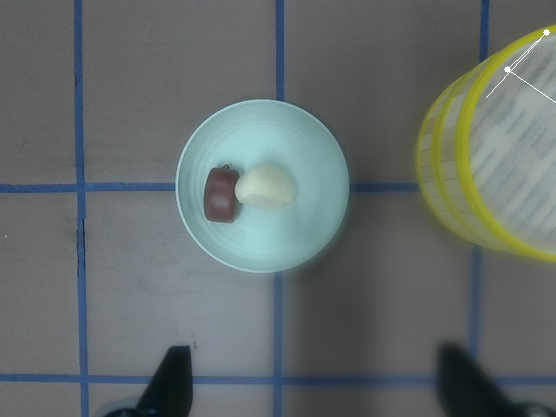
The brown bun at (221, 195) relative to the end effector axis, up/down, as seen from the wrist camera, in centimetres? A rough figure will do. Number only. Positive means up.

4

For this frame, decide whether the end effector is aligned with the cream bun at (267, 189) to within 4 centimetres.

No

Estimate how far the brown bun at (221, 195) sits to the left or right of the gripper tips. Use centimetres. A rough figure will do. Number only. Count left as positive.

8

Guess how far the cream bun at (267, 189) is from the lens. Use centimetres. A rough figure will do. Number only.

43

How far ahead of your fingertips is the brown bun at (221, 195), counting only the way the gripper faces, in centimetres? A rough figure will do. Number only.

29

